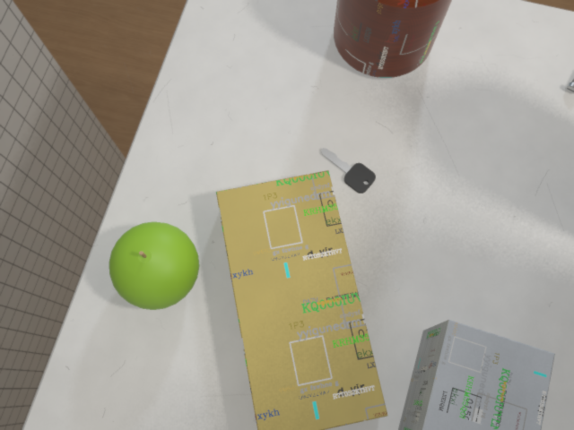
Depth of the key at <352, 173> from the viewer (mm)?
451 millimetres
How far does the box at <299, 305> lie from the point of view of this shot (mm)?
386 millimetres
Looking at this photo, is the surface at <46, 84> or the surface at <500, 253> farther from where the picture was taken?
the surface at <46, 84>
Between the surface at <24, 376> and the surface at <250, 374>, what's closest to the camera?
the surface at <250, 374>
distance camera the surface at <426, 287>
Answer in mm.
426 millimetres
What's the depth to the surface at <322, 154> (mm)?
457 millimetres
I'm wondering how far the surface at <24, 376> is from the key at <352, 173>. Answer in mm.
902 millimetres
